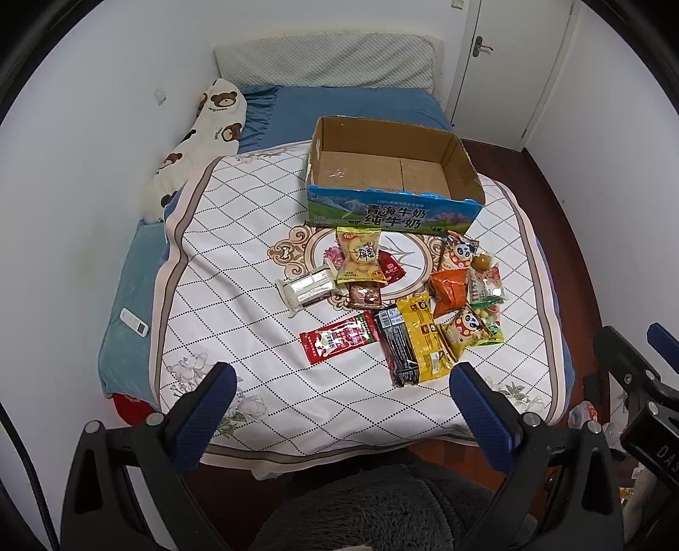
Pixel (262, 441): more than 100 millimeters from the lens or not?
yes
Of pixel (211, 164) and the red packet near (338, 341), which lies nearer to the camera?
the red packet near (338, 341)
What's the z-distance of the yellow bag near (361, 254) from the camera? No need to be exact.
Maybe 443 millimeters.
